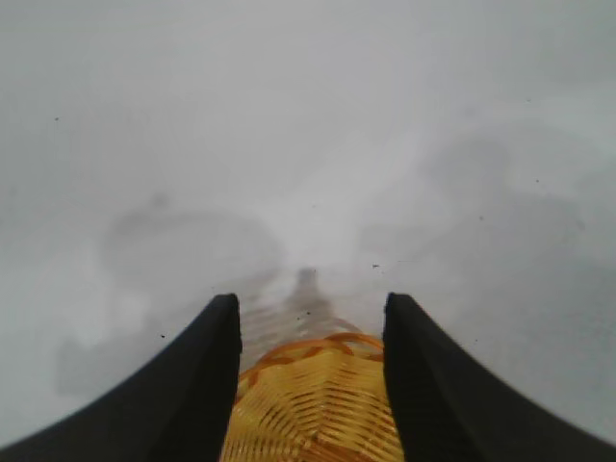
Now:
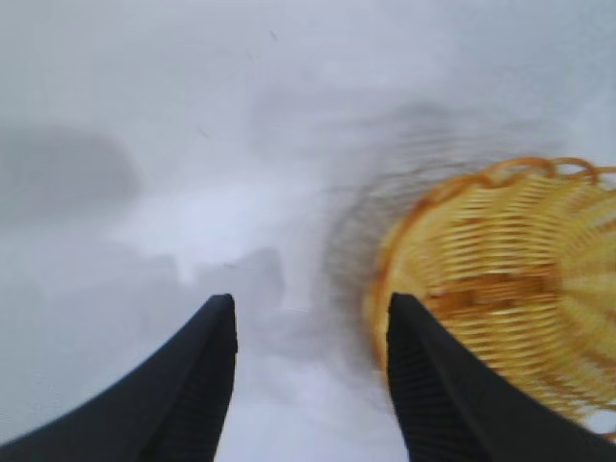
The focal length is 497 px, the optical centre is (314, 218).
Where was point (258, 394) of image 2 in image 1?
out of view
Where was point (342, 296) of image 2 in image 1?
out of view
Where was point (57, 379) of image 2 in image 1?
out of view
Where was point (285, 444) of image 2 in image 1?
out of view
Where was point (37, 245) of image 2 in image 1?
out of view
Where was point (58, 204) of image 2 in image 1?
out of view
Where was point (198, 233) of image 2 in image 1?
out of view
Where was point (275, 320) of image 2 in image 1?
out of view
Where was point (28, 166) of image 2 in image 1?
out of view
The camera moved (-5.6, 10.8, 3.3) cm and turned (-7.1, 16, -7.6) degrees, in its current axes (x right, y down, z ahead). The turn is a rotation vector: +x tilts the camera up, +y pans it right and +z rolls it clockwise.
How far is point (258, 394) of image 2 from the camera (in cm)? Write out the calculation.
Match in image 1: out of view, so can't triangulate
Depth ≈ 21.7 cm
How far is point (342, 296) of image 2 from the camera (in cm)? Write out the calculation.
Match in image 1: out of view, so can't triangulate
Depth ≈ 23.1 cm
